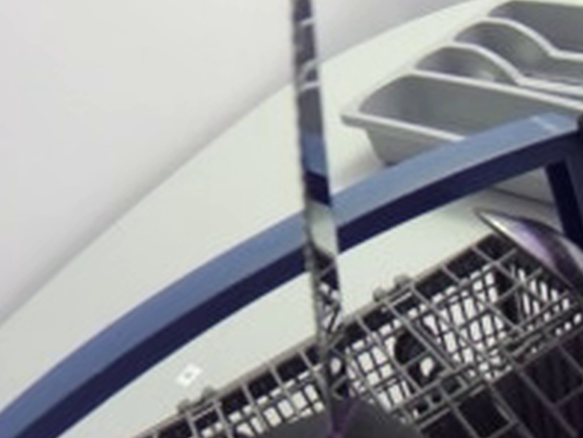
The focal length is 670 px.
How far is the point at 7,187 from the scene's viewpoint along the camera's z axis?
0.642 m

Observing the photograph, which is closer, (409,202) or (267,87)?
(409,202)

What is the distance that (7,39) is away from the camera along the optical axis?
0.615m

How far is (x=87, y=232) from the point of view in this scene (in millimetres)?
718

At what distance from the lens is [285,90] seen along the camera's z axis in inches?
33.32

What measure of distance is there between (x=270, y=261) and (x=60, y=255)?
0.576 m

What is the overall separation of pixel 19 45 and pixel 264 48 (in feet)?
1.099

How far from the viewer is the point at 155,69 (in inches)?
29.32

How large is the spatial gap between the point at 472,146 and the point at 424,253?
0.308 m

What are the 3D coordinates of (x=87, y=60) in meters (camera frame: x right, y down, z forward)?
(-0.221, -0.169, 0.684)

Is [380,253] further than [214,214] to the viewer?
No

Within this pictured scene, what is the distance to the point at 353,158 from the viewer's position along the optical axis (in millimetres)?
644

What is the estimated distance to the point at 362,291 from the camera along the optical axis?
1.597 ft

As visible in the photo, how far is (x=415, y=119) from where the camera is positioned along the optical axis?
64.0 cm

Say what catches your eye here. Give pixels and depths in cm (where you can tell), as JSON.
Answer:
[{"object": "thin silver knife", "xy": [312, 137]}, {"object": "organizer", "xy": [531, 57], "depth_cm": 65.1}, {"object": "basket", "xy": [427, 356]}]

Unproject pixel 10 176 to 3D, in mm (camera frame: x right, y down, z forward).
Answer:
(-288, -45, 644)

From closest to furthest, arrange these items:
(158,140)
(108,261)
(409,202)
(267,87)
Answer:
(409,202), (108,261), (158,140), (267,87)

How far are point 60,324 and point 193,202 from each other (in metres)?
0.185
